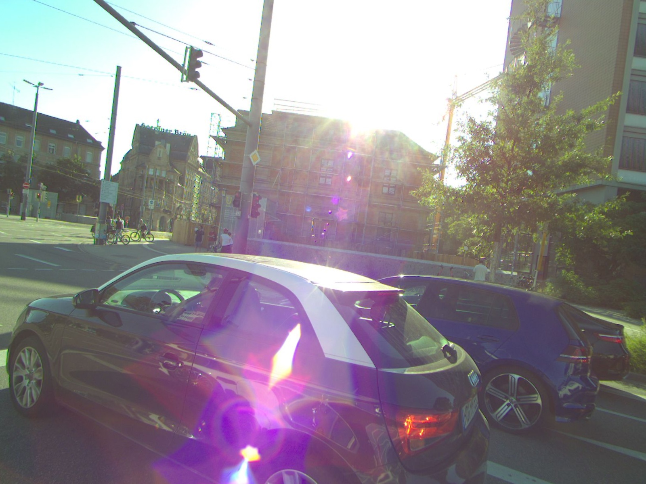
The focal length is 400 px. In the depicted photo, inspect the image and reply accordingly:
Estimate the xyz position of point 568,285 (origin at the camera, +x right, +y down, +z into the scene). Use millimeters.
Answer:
(14680, 2516, 24014)

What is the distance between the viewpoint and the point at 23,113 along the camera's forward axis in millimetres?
77842

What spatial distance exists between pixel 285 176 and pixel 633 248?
88.4 ft

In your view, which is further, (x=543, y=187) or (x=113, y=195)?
(x=113, y=195)

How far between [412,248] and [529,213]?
30.0m

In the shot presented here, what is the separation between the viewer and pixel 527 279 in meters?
34.8

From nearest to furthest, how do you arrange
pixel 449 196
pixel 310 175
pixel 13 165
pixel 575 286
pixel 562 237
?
1. pixel 449 196
2. pixel 575 286
3. pixel 562 237
4. pixel 310 175
5. pixel 13 165

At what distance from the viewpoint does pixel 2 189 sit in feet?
227

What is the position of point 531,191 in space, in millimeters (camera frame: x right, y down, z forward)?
(5172, -1204, 10028)

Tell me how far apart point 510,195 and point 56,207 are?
7381 cm

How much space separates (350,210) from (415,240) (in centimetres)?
695

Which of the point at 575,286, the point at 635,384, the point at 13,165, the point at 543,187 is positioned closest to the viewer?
the point at 635,384

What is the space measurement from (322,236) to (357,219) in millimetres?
3683

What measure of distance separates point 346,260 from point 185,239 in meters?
19.6

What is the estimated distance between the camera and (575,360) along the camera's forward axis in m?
3.96

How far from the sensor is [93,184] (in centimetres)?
7500

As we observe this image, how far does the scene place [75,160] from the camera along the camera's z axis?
244ft

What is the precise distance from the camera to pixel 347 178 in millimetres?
37609

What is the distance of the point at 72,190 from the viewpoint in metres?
76.1

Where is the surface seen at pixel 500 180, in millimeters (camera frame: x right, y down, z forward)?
(4096, -1362, 9299)

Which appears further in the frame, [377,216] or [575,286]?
[377,216]

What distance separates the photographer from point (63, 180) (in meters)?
71.6

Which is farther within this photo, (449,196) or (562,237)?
(562,237)
